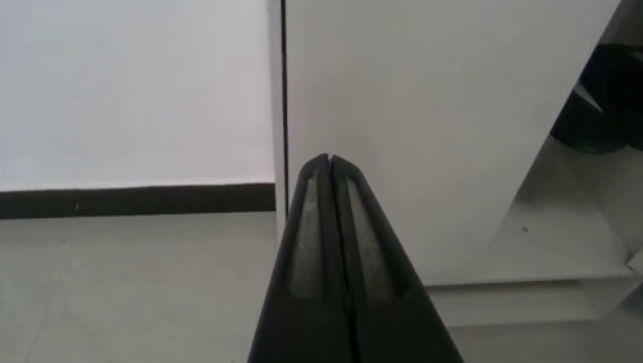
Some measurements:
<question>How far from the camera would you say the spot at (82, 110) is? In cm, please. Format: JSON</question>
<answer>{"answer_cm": 61.2}</answer>
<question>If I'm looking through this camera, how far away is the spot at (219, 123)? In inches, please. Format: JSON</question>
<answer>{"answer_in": 25.7}</answer>
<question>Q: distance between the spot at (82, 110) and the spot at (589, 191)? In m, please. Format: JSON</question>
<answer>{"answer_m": 0.780}</answer>
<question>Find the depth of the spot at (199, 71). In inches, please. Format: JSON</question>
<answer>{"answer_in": 23.2}</answer>
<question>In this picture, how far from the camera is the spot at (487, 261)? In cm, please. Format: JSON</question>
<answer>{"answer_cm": 57.3}</answer>
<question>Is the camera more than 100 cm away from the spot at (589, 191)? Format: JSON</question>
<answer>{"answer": false}</answer>
